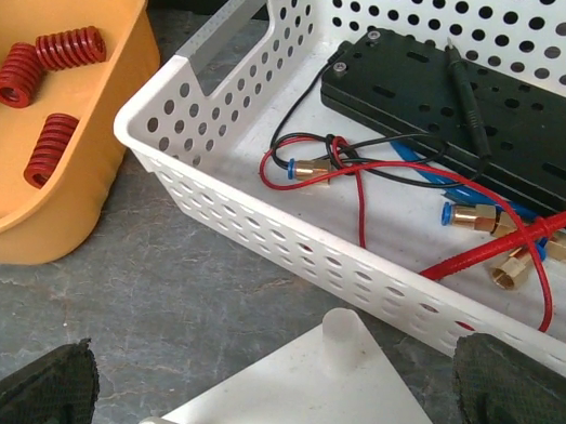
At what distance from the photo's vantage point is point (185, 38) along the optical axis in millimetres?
375

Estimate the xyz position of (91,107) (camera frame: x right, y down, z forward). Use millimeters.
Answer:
(-115, -63, 245)

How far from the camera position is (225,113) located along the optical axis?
277 millimetres

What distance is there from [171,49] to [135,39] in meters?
0.08

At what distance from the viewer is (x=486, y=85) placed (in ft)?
0.88

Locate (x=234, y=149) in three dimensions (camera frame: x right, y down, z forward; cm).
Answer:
(-3.5, -4.4, 29.8)

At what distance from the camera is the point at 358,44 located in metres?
0.30

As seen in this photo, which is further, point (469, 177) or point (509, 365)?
point (469, 177)

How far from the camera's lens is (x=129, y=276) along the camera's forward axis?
0.26 metres

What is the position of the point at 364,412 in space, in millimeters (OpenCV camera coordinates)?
(37, 92, 194)

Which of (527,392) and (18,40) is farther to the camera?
(18,40)

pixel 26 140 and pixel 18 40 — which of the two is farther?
pixel 18 40

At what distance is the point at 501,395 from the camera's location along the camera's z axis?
0.08 metres

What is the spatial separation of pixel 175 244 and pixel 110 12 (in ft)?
0.72

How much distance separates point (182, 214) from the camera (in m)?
0.28

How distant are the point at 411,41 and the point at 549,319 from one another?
0.646ft

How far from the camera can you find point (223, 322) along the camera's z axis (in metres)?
0.24

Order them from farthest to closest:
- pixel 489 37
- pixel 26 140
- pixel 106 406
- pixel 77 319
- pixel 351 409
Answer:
pixel 26 140
pixel 489 37
pixel 77 319
pixel 106 406
pixel 351 409

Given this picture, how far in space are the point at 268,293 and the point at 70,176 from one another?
0.13m

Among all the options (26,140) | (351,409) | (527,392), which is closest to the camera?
(527,392)

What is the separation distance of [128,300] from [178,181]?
0.09 m

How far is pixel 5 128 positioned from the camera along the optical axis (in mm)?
338
